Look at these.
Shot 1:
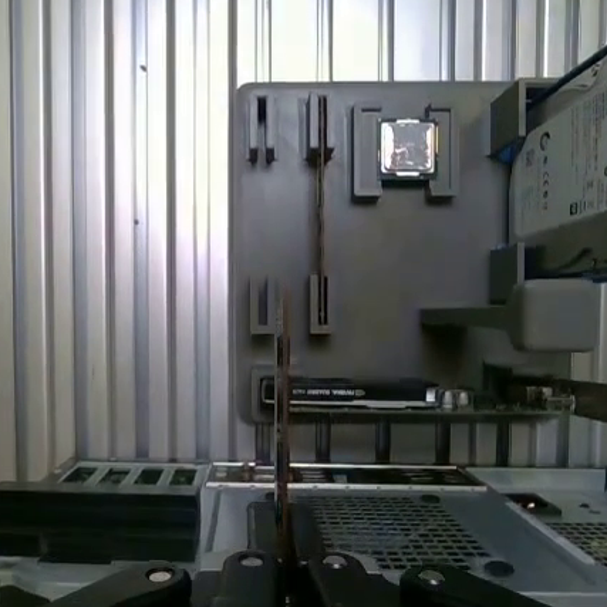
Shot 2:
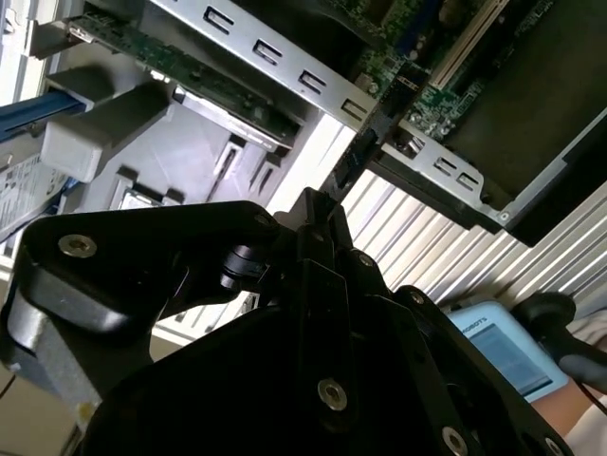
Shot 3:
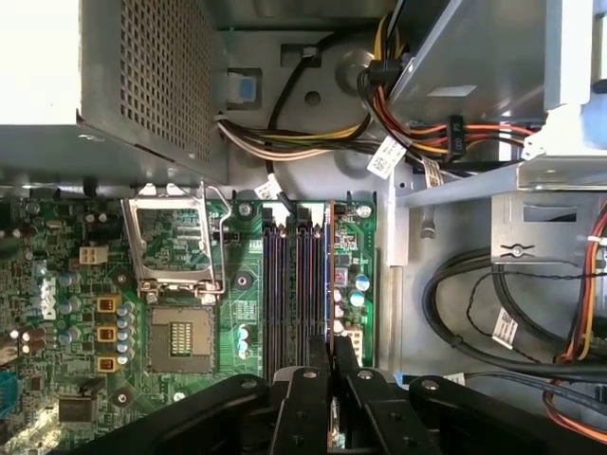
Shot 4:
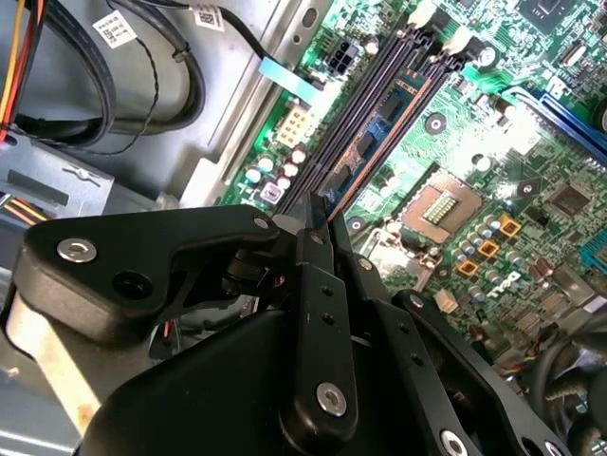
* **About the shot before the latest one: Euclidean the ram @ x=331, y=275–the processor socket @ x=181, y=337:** 101 millimeters
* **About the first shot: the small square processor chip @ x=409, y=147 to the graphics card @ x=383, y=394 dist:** 157 millimeters
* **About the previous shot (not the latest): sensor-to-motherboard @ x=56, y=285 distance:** 233 millimeters
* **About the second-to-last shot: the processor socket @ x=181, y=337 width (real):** 40 millimeters
